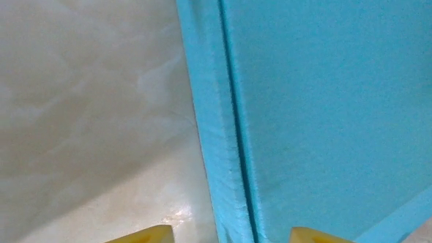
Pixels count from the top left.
The box at (337, 104) — how far ahead of the fingertips along the approach axis?
0.052 m
Gripper vs the box at (337, 104) in the camera picture: move up or move down to point straight at it?
up
Should the end effector go left or right so it's aligned with the box at (337, 104)?
right
